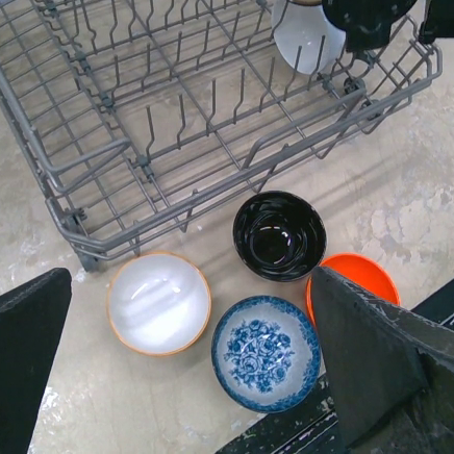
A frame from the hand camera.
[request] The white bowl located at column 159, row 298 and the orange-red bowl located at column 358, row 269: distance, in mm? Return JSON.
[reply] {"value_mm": 243}
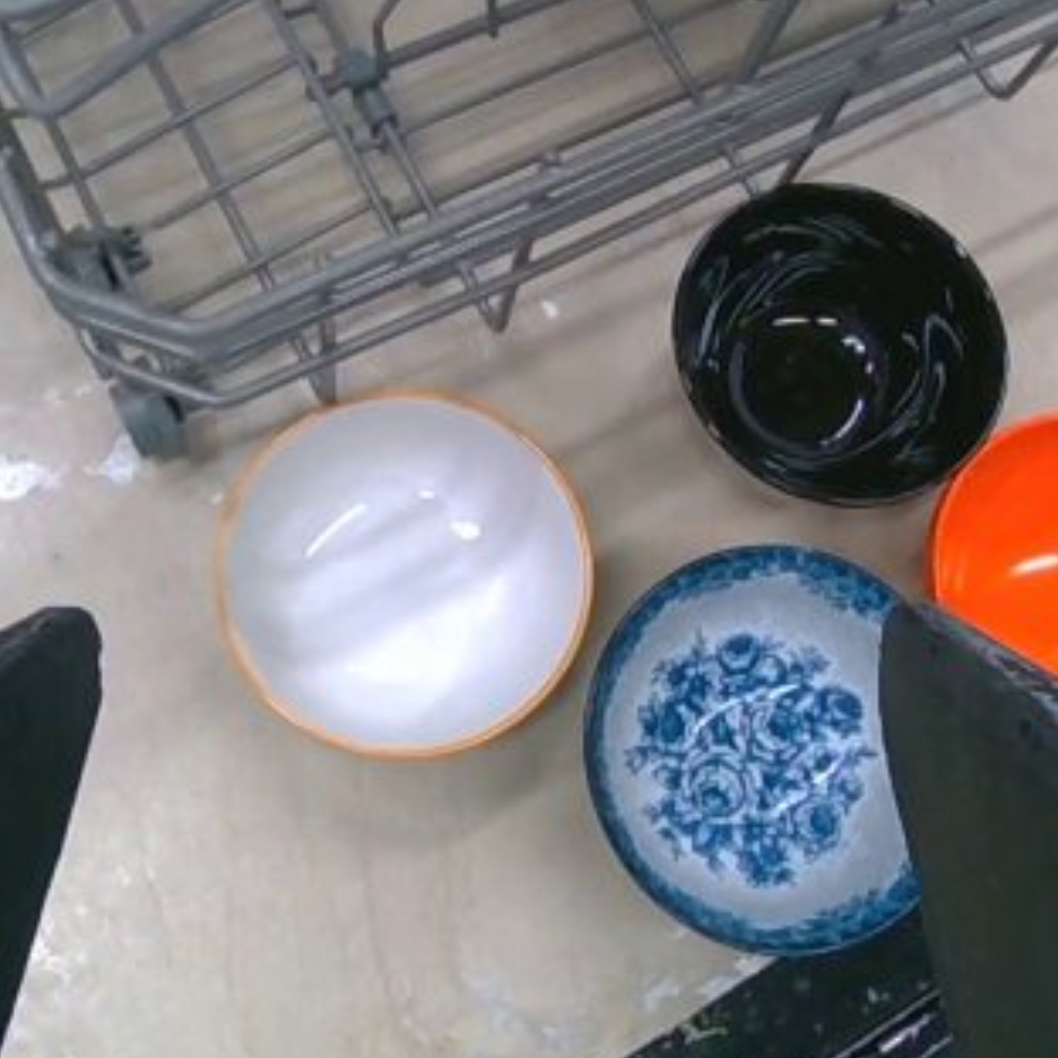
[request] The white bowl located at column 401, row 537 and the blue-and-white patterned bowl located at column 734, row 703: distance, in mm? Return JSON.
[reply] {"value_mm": 123}
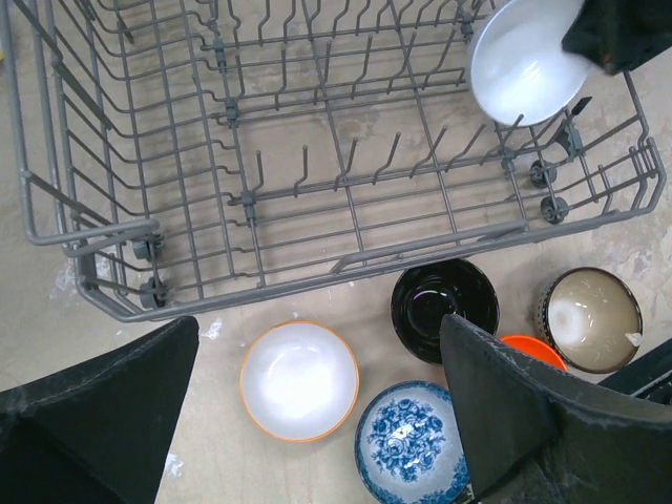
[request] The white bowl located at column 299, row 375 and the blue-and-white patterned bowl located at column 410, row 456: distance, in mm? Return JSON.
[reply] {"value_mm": 143}
